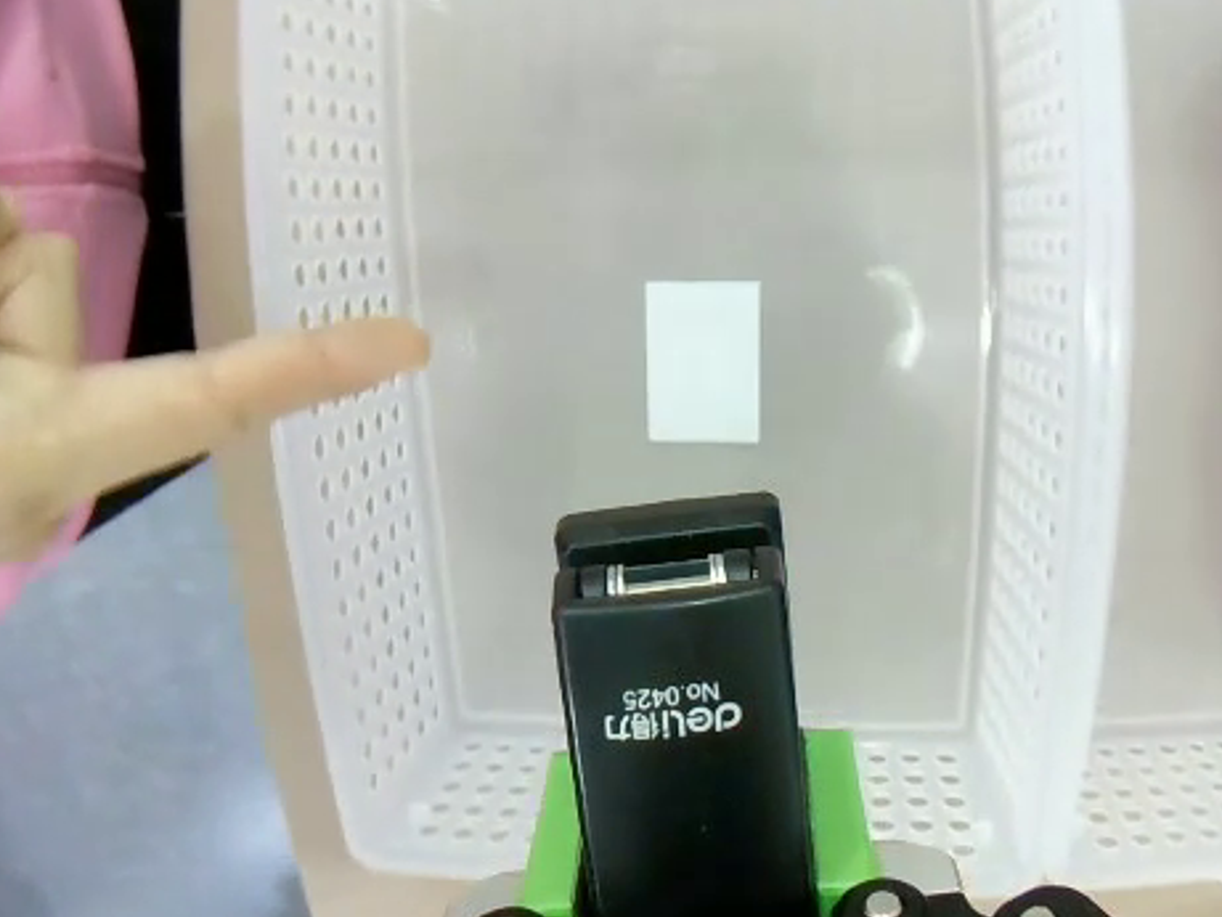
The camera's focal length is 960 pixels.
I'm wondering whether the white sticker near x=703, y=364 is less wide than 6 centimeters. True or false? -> True.
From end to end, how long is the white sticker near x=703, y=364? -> 5.0 centimeters.
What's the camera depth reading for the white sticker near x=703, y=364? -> 29.7 centimeters.
